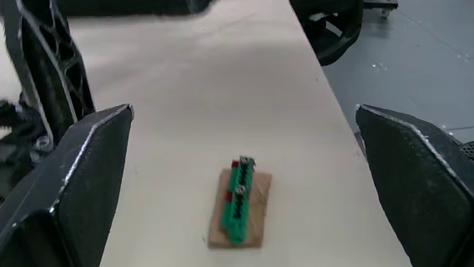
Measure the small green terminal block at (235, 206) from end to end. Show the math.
True span ≈ 4.9 cm
Edge pixels: (231, 241), (243, 156)
Span in pixels = √((243 - 231)² + (241 - 156)²) = 86 px
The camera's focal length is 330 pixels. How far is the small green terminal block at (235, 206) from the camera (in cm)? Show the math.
Depth = focal length × true span / span in pixels = 330 × 4.9 / 86 = 18.8 cm
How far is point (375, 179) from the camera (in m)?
0.088
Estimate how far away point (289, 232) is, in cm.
16.7
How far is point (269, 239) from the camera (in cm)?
16.6
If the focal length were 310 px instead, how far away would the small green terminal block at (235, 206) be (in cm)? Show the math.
Depth = focal length × true span / span in pixels = 310 × 4.9 / 86 = 17.7 cm
